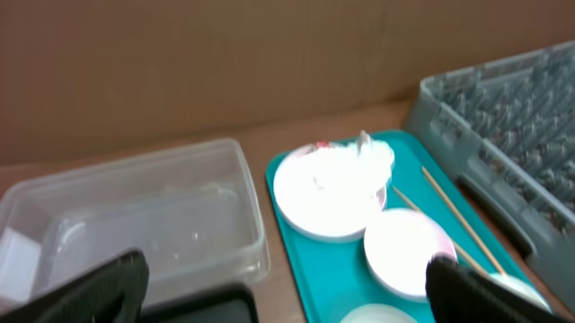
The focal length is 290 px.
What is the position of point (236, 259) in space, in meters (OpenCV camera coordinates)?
(-0.060, 0.113, 0.338)

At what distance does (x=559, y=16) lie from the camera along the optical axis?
605mm

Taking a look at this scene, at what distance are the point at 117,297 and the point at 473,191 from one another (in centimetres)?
54.4

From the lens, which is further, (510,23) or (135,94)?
(510,23)

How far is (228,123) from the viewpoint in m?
0.597

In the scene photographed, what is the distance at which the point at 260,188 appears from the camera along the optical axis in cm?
51.8

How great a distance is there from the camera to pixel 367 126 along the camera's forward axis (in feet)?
2.063

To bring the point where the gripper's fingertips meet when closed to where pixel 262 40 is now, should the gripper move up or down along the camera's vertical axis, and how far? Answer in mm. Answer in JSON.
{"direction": "up", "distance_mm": 235}

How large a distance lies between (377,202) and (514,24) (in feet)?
1.569

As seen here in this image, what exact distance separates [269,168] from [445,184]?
12.28 inches

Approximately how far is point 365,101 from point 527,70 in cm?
36.8

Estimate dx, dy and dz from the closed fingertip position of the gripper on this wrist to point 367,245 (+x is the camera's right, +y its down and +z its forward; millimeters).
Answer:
(109, 79, 300)

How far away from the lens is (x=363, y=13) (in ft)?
1.604

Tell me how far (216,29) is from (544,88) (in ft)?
2.343

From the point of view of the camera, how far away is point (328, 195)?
1.645 feet

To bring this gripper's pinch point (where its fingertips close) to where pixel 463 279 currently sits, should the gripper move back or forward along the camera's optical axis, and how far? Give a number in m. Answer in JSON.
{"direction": "back", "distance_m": 0.019}

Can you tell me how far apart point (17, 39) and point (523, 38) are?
91.3cm

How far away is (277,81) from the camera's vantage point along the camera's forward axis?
0.548 metres

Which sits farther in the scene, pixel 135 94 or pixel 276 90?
pixel 276 90

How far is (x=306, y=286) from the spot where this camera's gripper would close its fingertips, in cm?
33.9

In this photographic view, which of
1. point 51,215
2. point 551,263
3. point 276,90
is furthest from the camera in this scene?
point 276,90

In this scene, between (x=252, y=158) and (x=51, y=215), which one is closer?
(x=51, y=215)

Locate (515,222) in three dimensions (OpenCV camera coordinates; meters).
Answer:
(0.337, 0.090, 0.430)

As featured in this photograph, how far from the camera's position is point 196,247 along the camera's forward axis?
1.451ft

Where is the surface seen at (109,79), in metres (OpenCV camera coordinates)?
(-0.292, -0.136, 0.471)

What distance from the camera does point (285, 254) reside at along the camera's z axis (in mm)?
438

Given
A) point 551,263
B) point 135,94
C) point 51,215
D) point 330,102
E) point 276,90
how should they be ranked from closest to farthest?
1. point 551,263
2. point 51,215
3. point 135,94
4. point 276,90
5. point 330,102
